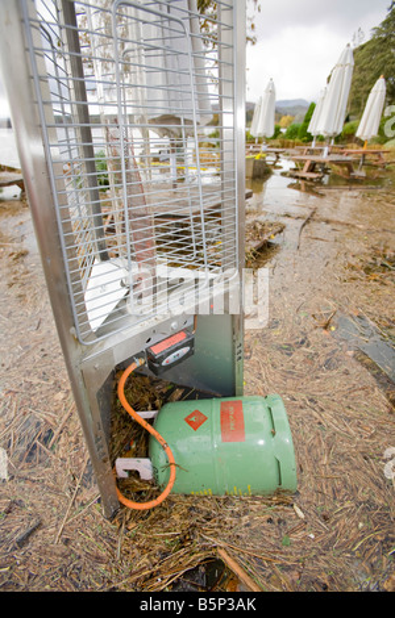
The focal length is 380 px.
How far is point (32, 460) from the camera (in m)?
1.788
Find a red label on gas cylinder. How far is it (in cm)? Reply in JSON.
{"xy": [232, 421], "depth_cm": 164.3}
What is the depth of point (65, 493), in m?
1.677
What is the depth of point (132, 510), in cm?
162.2
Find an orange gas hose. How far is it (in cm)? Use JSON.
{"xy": [156, 435], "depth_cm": 161.2}
